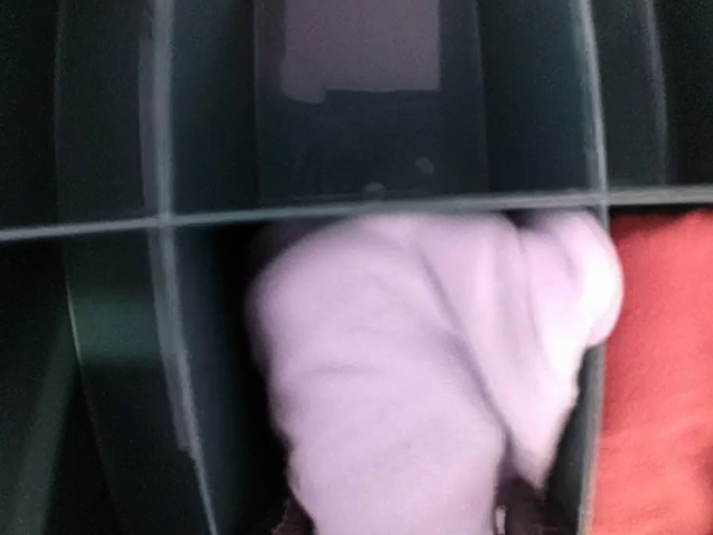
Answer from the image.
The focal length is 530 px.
[request] If the arm on the image's right takes whichever of the two is further right, which does it take, the rolled white underwear near (397, 391) or the red roll near (678, 391)?
[reply] the red roll
[request] Suppose a fan blew on the red roll near (678, 391) from the side that faces the centre of the picture. Which way would it get pushed, left or right?
[reply] right
[request] A time-of-flight sensor at the camera times light round trips. Which gives the longer round trip: the rolled white underwear near (397, 391) or the red roll near (678, 391)?
[reply] the red roll
